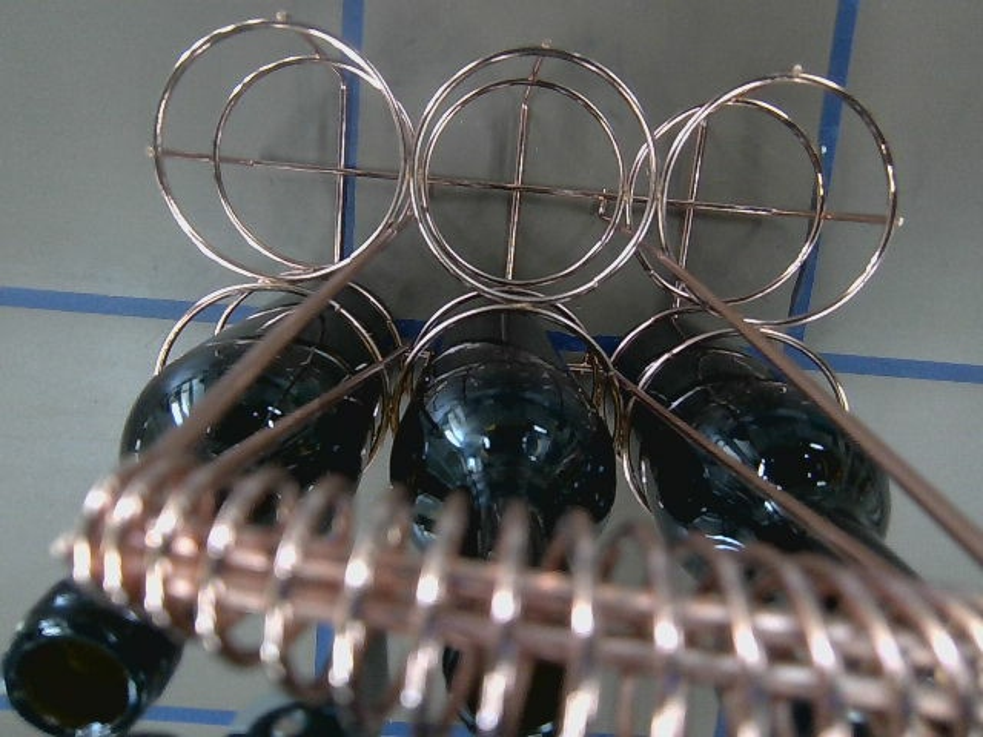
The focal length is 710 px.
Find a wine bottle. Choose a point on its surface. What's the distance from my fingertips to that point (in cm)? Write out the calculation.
Where the fingertips would meet: at (547, 625), depth: about 16.0 cm
Wine bottle: at (86, 667), depth: about 12.7 cm
Forward = object depth - fingertip depth = 12.7 - 16.0 = -3.3 cm
Right of the fingertips: about -8.4 cm
Down from the fingertips: about -0.4 cm
Distance = sqrt(forward^2 + right^2 + down^2) = sqrt((-3.3)^2 + (-8.4)^2 + (-0.4)^2) = 9.0 cm
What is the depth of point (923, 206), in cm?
36.5
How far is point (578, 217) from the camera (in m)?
0.36
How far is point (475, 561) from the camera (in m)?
0.17
